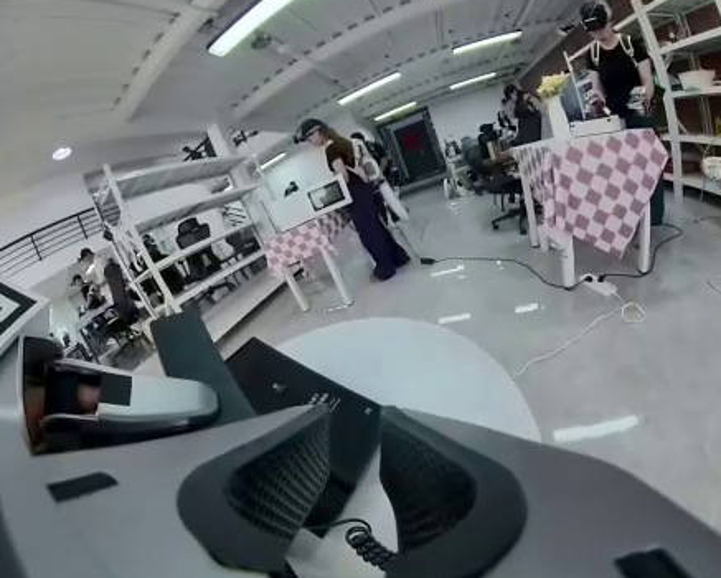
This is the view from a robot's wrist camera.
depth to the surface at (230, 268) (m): 2.44
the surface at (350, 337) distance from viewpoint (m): 0.40
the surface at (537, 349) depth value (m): 0.98
